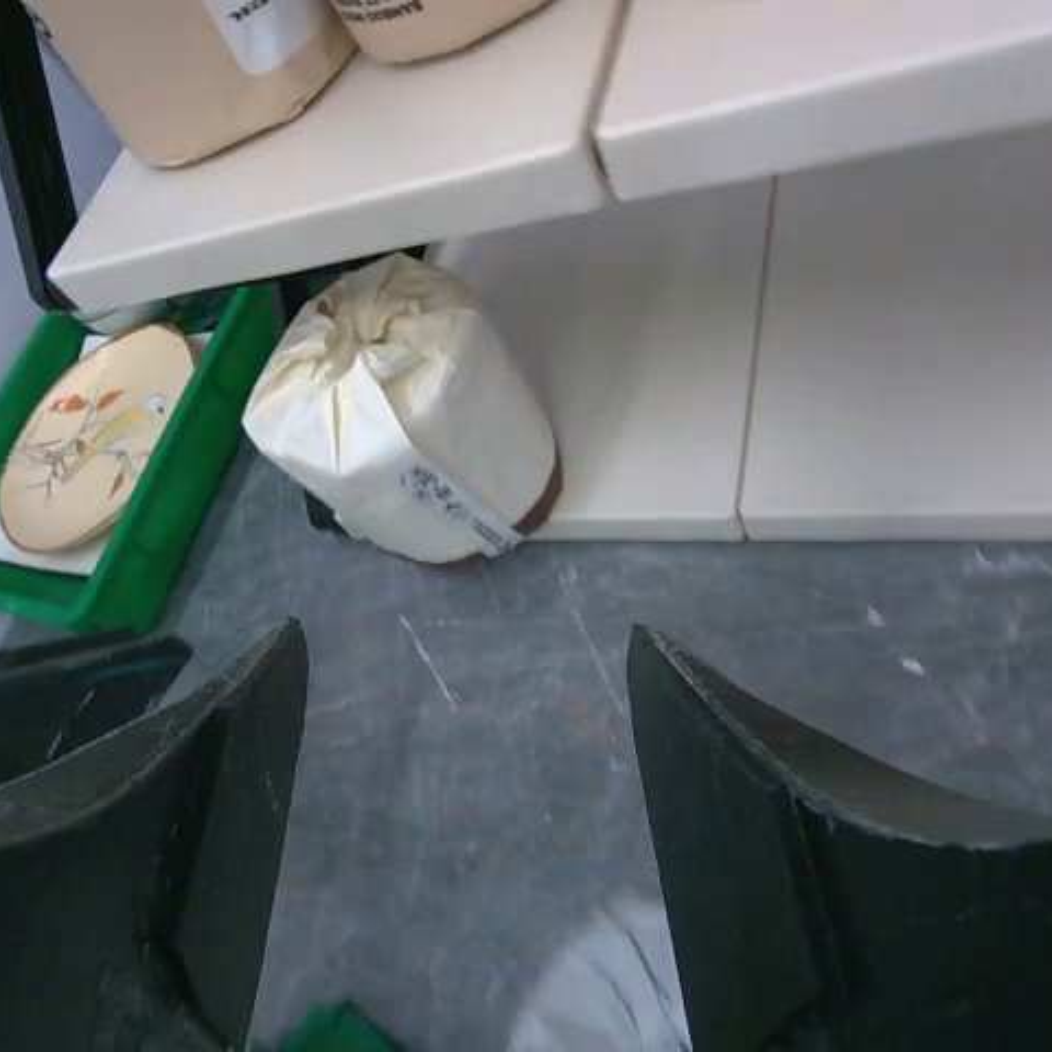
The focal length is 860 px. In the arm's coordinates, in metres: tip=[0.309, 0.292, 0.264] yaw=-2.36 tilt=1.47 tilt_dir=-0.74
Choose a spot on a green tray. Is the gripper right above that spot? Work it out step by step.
Green tray: at (123, 592)
Spot straight below the gripper: (760, 893)
Error right in the picture ≈ -0.346 m
Error up in the picture ≈ 0.200 m
Picture right, in the arm's axes = (cos(yaw), sin(yaw)) = (cos(-2.36), sin(-2.36)) = (-0.710, -0.704)
Picture up, in the arm's axes = (-sin(yaw), cos(yaw)) = (0.704, -0.710)
Move = error right * picture right + error up * picture up = -0.346 * (-0.710, -0.704) + 0.200 * (0.704, -0.710) = (0.386, 0.102) m
New position = tip + move = (0.309, 0.292) + (0.386, 0.102) = (0.695, 0.394) m
Length of the move = sqrt(0.386^2 + 0.102^2) = 0.399 m
Lined up (within 0.02 m)? 0.399 >= 0.02, so no
